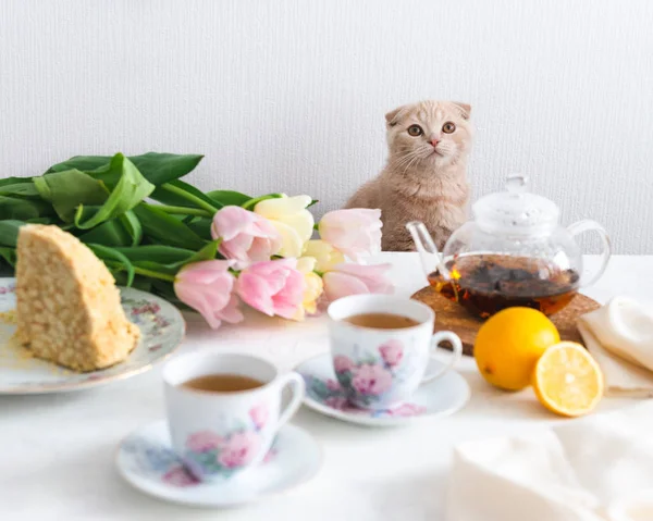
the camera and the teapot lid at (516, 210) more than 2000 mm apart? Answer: no
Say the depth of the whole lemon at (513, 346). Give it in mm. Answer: 1119
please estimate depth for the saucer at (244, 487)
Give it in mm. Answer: 955
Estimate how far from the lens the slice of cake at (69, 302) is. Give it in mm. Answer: 1106
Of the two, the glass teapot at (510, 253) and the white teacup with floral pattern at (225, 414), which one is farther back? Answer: glass teapot
